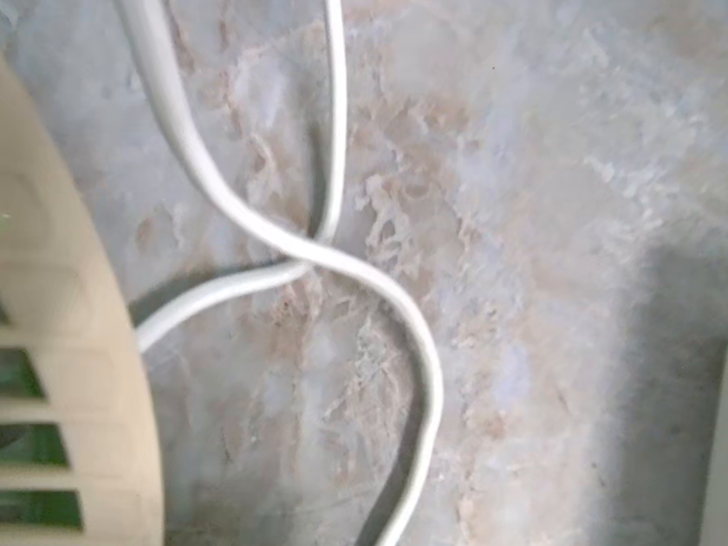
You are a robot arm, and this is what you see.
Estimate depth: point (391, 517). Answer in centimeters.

12.3

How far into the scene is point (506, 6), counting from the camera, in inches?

5.8

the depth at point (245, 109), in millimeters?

146

